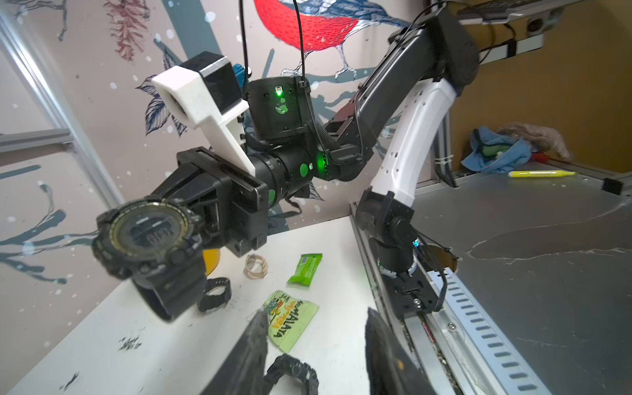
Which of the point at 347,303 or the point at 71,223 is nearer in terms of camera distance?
the point at 347,303

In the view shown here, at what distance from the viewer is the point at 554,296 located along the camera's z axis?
312 millimetres

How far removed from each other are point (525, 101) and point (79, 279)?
1.346m

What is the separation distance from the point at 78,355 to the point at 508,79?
1209 mm

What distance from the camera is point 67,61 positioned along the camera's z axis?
57.2cm

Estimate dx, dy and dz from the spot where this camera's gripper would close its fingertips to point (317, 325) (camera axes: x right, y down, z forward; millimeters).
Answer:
(5, 157, 275)

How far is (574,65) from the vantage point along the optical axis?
63.2cm

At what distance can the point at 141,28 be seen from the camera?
52.5 cm

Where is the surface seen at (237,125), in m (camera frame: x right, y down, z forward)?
(-0.068, -0.056, 0.195)

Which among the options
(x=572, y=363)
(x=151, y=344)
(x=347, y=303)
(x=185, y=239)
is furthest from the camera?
(x=151, y=344)

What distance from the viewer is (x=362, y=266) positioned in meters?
0.465

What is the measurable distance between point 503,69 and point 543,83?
5.58 inches

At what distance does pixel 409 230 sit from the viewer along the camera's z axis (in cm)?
36.5

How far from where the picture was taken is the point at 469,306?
33.2cm

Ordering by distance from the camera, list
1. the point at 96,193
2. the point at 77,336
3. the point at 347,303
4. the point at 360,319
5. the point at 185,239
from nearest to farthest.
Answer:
the point at 185,239 < the point at 360,319 < the point at 347,303 < the point at 77,336 < the point at 96,193

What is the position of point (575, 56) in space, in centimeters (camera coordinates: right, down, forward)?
(73.9, -36.1, 62.3)

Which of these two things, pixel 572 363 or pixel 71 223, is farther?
pixel 71 223

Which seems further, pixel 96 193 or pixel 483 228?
pixel 96 193

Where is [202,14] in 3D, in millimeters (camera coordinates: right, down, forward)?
(-260, -387, 512)

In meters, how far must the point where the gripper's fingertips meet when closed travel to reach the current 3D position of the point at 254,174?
0.142

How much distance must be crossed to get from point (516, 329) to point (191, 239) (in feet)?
1.309

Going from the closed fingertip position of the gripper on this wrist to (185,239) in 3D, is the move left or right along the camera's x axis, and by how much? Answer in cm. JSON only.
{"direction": "left", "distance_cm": 8.1}

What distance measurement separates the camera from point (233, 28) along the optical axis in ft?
1.723

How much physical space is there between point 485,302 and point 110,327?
2.455 ft

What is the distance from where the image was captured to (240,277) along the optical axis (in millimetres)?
538

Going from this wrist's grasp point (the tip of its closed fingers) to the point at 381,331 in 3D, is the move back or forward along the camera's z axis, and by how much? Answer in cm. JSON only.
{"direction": "back", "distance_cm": 1.7}

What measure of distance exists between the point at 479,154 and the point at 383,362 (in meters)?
0.772
